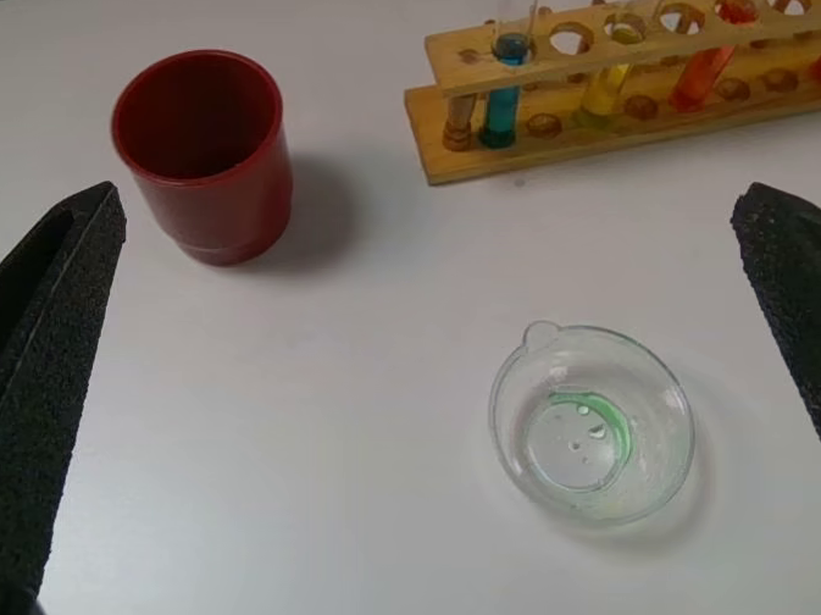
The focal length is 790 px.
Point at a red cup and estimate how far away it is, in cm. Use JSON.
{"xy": [197, 112], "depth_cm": 42.4}
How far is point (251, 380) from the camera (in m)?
0.40
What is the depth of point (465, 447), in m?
0.38
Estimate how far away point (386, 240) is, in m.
0.44
